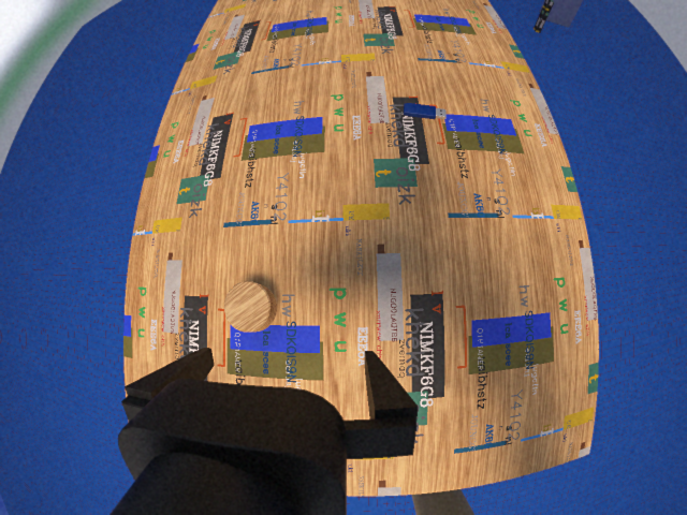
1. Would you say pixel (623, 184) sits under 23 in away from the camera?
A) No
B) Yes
A)
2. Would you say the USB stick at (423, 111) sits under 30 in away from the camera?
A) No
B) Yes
B)
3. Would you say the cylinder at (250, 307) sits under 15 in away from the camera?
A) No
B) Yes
B)
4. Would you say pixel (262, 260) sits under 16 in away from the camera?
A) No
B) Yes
B)
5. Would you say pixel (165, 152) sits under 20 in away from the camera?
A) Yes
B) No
A)
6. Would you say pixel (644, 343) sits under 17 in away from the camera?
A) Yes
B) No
B)
